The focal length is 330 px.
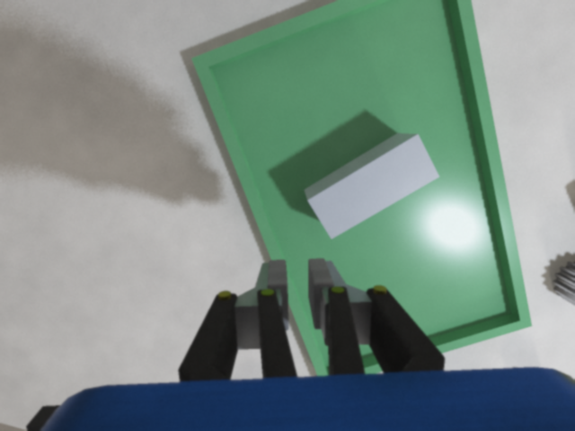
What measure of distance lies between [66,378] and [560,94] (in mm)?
408

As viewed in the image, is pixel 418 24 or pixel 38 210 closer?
pixel 418 24

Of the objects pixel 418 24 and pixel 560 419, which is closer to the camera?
pixel 560 419

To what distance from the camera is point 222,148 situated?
217mm

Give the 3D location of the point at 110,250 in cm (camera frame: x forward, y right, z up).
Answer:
(23.5, -12.6, -2.4)

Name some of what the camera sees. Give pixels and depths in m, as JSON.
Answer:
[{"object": "block", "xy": [371, 182], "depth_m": 0.187}, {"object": "tray", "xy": [343, 109], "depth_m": 0.209}]

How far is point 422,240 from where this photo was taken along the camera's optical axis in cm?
23.2

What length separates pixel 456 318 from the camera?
24.8 cm

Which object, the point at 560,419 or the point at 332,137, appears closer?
the point at 560,419

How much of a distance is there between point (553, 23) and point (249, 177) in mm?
207

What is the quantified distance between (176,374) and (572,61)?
0.350 m

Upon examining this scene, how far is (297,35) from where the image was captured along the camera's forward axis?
0.196 meters

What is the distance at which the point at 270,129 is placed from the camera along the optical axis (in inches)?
8.33

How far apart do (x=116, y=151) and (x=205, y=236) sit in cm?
8.0

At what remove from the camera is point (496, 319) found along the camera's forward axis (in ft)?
0.812

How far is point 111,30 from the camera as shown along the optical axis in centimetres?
19.9

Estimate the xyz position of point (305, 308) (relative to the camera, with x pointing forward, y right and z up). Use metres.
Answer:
(0.245, 0.013, -0.069)

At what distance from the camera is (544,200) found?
22.9 cm
